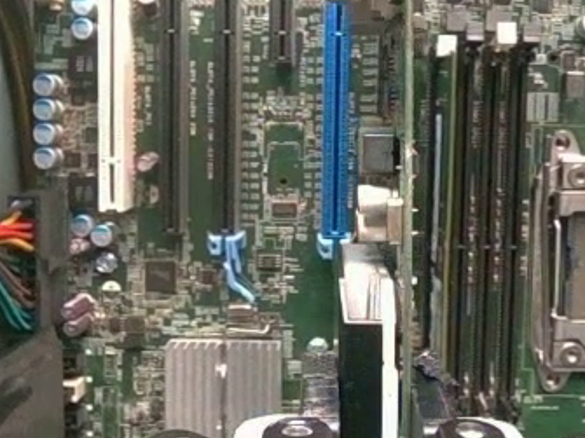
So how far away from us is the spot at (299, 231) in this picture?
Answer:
Its depth is about 26.8 centimeters.
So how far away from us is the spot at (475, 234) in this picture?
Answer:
Its depth is about 26.1 centimeters.
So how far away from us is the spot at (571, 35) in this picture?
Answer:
Its depth is about 25.1 centimeters.
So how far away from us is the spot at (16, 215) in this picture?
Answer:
Its depth is about 24.6 centimeters.
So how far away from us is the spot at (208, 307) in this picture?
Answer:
Its depth is about 27.4 centimeters.
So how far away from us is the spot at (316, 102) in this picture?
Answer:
Its depth is about 26.1 centimeters.
